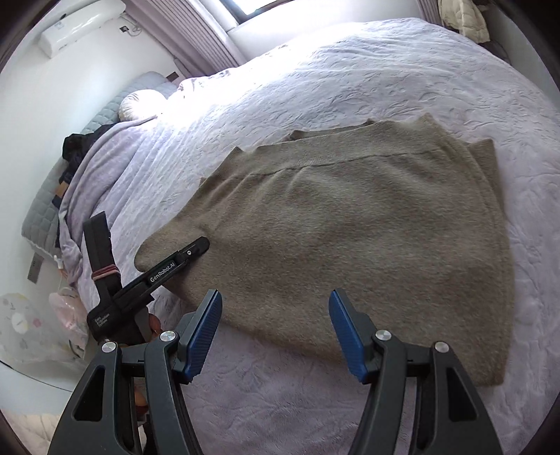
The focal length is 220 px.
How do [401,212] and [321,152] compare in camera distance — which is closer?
[401,212]

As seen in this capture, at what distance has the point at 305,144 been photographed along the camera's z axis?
274 millimetres

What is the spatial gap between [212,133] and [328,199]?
0.46 m

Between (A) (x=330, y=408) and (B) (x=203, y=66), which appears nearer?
(A) (x=330, y=408)

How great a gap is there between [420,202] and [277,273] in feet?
0.48

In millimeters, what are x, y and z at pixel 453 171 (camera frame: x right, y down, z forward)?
(179, -68, 152)

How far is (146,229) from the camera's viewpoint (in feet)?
1.46

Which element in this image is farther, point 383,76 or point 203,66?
point 203,66

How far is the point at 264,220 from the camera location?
0.753ft

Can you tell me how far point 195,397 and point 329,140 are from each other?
0.34 m

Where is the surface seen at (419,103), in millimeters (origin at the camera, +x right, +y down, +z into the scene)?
(208, -195, 212)

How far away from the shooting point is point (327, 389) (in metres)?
0.12

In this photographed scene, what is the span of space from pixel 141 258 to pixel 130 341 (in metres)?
0.13

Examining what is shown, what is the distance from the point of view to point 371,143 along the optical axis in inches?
8.58

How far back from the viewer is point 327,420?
0.11m

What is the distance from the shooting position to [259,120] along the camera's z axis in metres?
0.41

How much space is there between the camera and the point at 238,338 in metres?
0.18

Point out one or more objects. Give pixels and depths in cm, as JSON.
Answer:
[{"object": "bunched blanket", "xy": [105, 167], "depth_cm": 73.3}, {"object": "tan knit sweater", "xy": [349, 223], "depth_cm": 18.5}, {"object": "lilac bedspread", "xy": [384, 70], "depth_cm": 27.6}]
